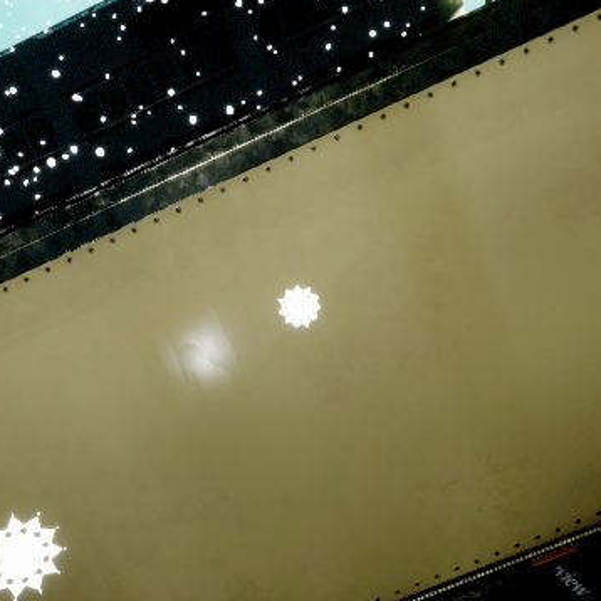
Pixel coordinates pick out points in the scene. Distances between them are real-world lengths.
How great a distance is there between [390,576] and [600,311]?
181cm

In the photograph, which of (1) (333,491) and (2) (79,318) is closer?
(2) (79,318)

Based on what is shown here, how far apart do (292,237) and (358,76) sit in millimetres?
811

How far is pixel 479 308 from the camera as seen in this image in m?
2.90

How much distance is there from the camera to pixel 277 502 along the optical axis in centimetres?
283

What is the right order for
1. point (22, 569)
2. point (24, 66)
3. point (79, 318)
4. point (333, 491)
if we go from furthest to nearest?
1. point (24, 66)
2. point (333, 491)
3. point (79, 318)
4. point (22, 569)

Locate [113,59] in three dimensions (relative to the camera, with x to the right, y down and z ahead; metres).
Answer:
(-7.67, -9.54, 22.88)

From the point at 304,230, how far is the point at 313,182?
0.23 metres

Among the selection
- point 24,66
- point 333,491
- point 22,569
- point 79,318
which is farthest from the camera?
point 24,66

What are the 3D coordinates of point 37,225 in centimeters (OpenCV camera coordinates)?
(-132, -37, 267)

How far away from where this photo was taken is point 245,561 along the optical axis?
2.82 meters

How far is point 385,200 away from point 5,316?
2.00m

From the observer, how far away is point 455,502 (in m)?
2.94

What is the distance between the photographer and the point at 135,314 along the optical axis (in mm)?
2703

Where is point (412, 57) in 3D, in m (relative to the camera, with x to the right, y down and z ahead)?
(0.51, -1.12, 2.85)

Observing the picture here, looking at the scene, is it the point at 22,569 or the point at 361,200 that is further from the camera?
the point at 361,200

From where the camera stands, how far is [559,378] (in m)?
2.97

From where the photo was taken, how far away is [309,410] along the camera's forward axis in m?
2.83

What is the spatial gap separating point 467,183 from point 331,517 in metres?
1.87

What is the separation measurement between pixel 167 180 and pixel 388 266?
3.87ft

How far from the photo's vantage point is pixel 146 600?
276 cm

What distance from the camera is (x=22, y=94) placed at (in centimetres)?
2248

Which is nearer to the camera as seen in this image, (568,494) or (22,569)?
(22,569)
